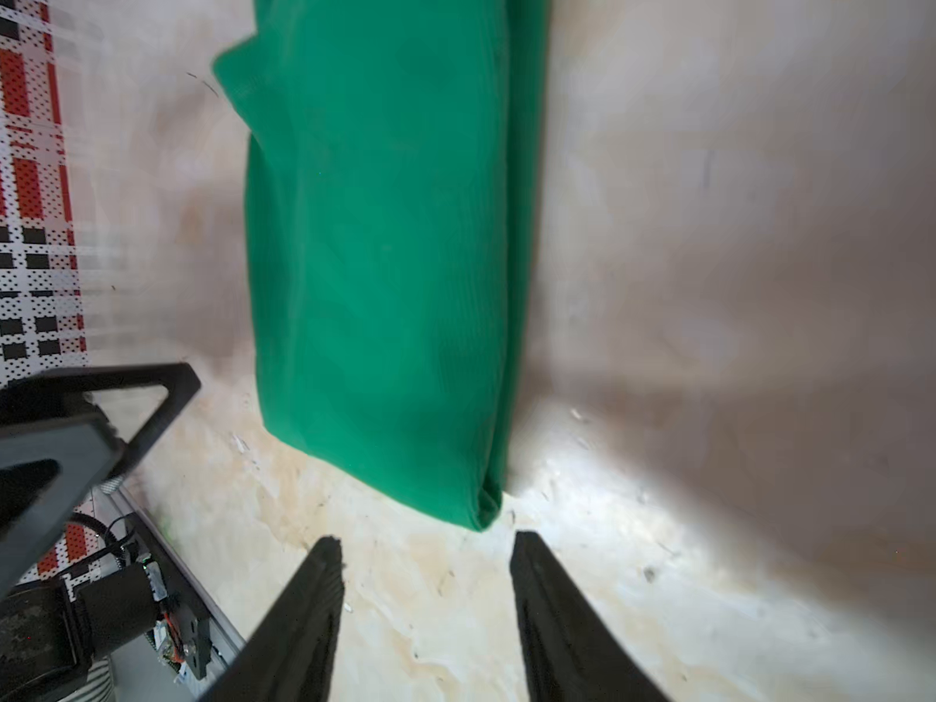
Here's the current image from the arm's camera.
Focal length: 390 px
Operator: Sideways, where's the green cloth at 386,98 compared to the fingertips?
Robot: left 0.4 inches
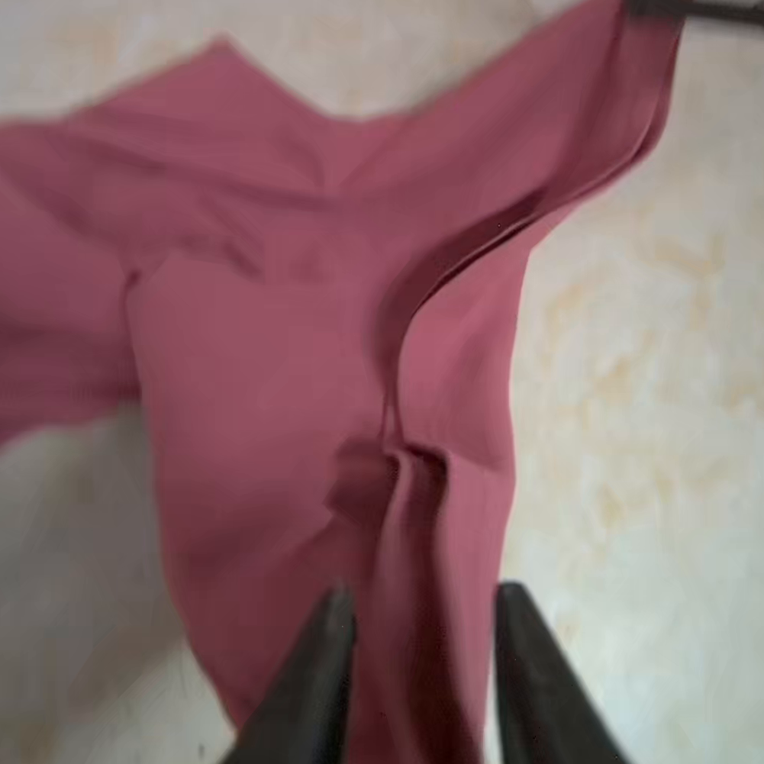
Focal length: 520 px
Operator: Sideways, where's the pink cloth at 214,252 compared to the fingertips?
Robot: left 4.1 inches
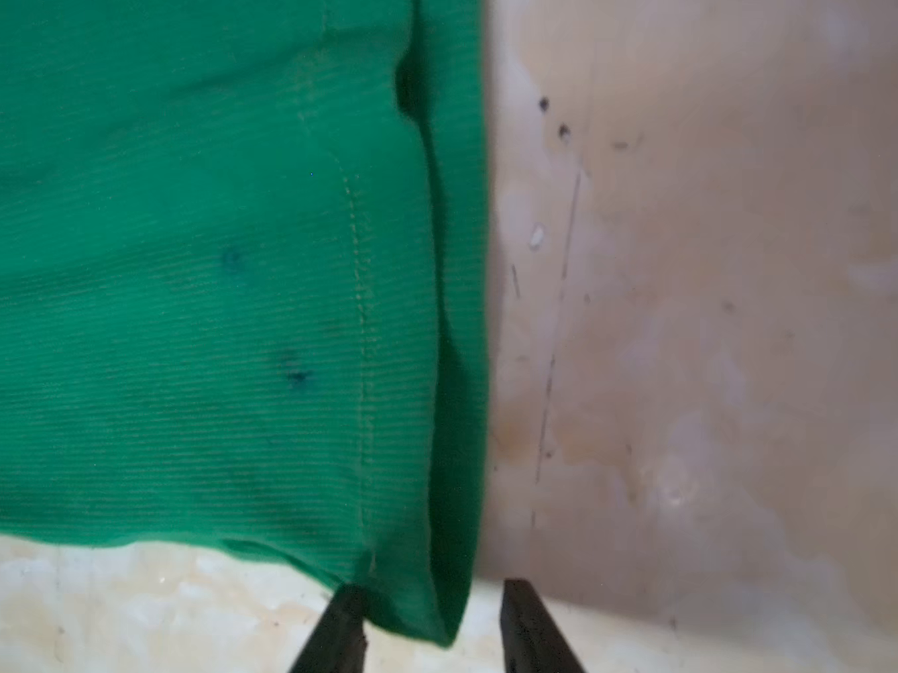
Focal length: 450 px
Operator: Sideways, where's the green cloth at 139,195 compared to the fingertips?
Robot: left 2.2 inches
